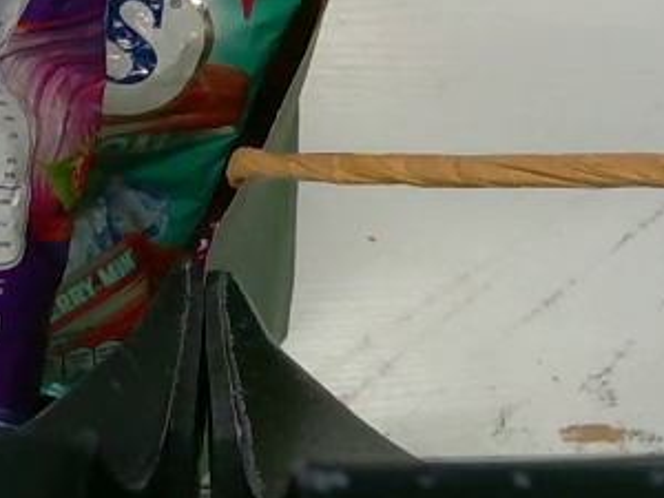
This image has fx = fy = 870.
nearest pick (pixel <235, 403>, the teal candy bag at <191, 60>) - Pixel <235, 403>.
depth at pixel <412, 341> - 43 centimetres.
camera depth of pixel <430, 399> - 43 centimetres.
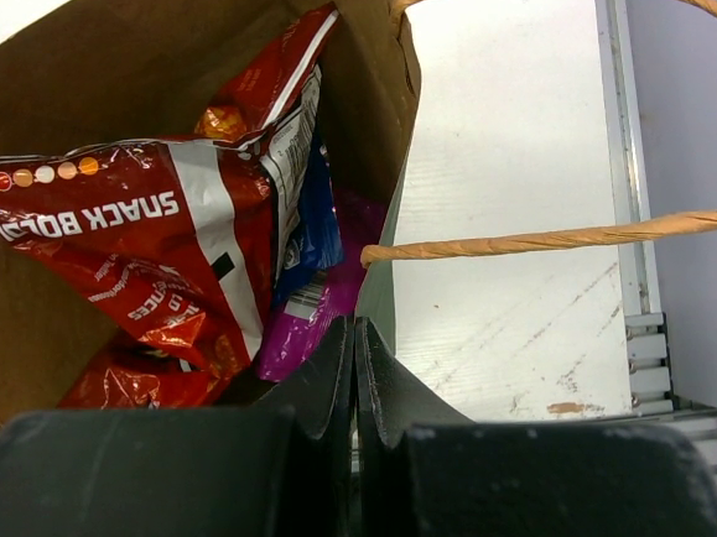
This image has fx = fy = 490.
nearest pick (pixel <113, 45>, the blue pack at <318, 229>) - Pixel <113, 45>.
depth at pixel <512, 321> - 42 centimetres.
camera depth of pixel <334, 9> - 18 centimetres.
